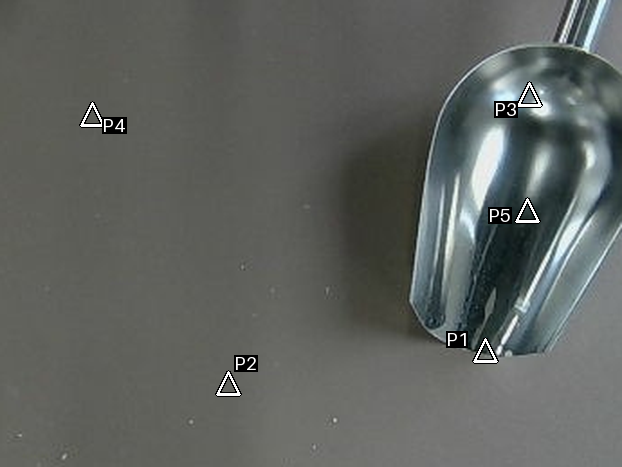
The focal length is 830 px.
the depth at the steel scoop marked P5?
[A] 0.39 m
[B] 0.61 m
[A] 0.39 m
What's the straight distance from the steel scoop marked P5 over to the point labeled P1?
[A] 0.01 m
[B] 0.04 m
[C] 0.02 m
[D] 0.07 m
[D] 0.07 m
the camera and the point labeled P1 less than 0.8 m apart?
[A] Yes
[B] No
[A] Yes
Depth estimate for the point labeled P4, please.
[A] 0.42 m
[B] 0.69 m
[A] 0.42 m
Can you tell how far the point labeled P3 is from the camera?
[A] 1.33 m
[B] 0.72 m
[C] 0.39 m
[C] 0.39 m
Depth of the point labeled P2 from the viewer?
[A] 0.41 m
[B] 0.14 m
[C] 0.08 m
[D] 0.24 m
[A] 0.41 m
